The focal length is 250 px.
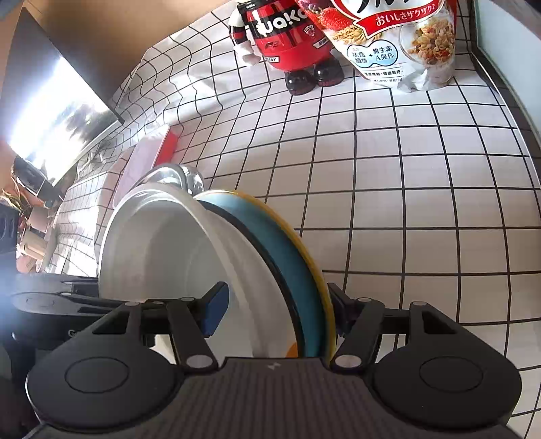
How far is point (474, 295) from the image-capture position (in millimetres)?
142

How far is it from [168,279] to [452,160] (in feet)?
0.87

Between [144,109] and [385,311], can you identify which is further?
[144,109]

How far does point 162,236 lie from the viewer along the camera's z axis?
0.15 metres

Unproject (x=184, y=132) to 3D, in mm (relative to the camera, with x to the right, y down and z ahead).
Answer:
(-177, -188, 450)

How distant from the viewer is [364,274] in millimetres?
195

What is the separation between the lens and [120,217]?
13.4 centimetres

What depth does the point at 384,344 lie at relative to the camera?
0.517 feet

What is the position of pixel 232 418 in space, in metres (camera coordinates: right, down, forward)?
(-0.008, 0.037, 0.038)

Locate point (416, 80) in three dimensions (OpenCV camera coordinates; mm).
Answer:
(166, -172, 224)

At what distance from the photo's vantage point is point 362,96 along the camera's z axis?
276mm

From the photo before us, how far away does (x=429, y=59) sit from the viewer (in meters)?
0.19

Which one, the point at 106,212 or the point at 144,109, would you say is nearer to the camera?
the point at 106,212

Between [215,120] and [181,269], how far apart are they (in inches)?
13.10

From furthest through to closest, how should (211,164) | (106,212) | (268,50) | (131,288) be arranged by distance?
(106,212), (211,164), (268,50), (131,288)

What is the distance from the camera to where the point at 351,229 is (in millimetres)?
216

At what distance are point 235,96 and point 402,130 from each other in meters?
0.29

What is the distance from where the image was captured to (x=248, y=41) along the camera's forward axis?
266 mm

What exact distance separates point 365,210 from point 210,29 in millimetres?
404

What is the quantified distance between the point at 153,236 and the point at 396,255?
183mm

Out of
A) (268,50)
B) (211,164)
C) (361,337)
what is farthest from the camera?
(211,164)

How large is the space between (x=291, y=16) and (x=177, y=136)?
314 mm

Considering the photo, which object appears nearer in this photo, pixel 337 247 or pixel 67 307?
pixel 67 307
